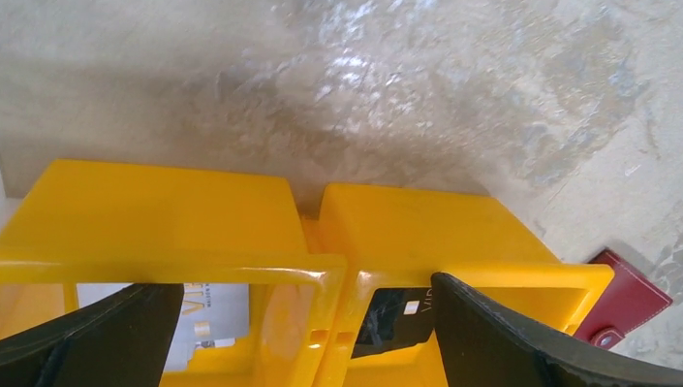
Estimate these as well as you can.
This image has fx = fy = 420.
pixel (184,11) or pixel (470,86) farther away: pixel (470,86)
camera depth of pixel (142,49): 161 mm
pixel (376,155) vs pixel (316,320) closest: pixel (316,320)
far object pixel (605,247) vs pixel (110,100): pixel (605,247)
